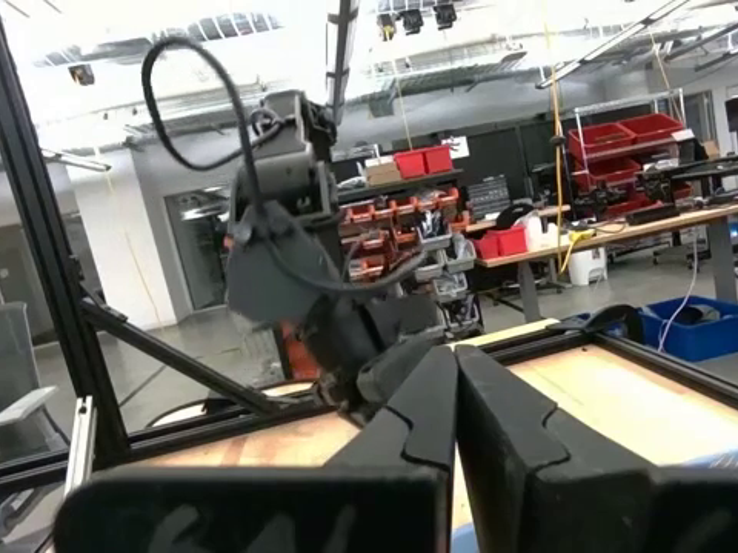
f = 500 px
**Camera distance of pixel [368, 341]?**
0.377 m

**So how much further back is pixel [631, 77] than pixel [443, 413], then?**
4.663 m

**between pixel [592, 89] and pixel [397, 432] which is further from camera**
pixel [592, 89]

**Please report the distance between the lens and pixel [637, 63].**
4.716 m

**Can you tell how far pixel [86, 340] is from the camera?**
0.676 m

